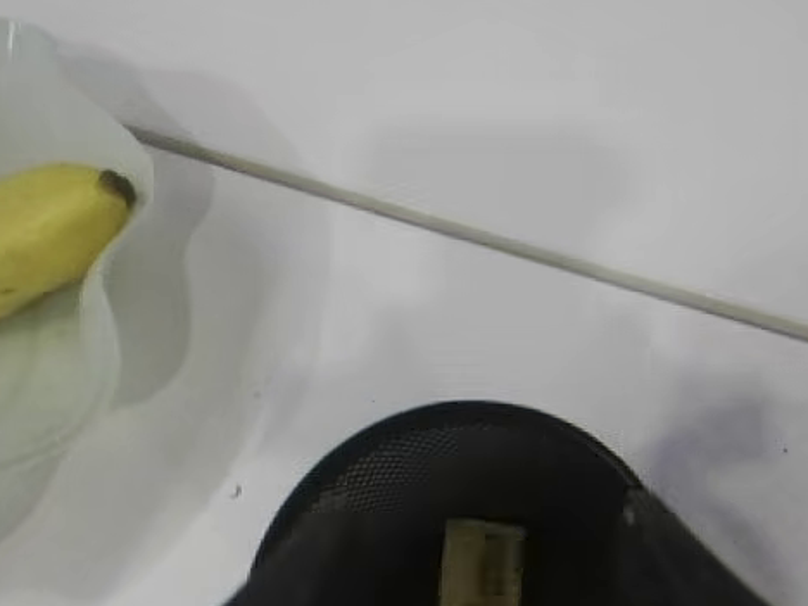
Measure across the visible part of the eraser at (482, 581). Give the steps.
Actual span ≈ 2.2 cm
Edges: (441, 578), (520, 585)
Apparent span = √((520 - 441)² + (585 - 578)²) = 79 px
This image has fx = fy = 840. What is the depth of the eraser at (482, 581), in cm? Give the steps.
Depth = focal length × actual span / apparent span = 840 × 2.2 / 79 = 23.4 cm
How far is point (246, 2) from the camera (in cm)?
36.1
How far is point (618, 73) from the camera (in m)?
0.328
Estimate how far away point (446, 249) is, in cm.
30.3
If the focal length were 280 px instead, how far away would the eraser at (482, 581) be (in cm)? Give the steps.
Depth = focal length × actual span / apparent span = 280 × 2.2 / 79 = 7.8 cm
